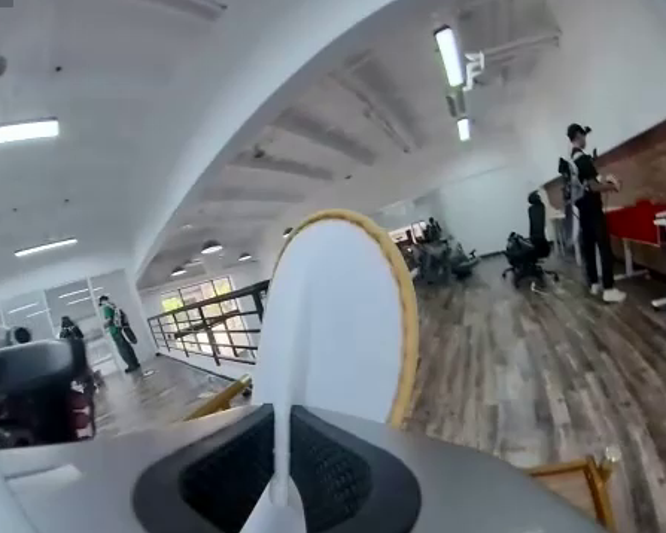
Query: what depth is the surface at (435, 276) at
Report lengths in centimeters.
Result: 444.8 cm, roughly.
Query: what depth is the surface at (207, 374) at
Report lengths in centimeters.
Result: 251.4 cm, roughly.
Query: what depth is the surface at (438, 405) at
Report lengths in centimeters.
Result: 122.7 cm, roughly.
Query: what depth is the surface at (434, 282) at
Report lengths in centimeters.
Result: 452.3 cm, roughly.
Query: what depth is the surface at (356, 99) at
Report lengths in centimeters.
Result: 340.2 cm, roughly.
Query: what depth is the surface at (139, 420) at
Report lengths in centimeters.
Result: 144.1 cm, roughly.
